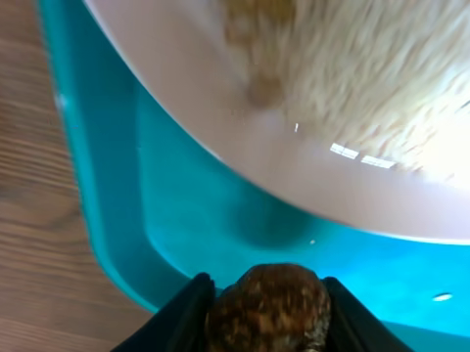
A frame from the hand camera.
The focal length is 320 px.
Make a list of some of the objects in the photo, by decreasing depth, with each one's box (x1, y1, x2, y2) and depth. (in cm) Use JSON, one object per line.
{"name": "brown food piece", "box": [248, 75, 283, 109], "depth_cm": 9.1}
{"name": "brown food piece", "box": [206, 264, 331, 352], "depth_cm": 7.1}

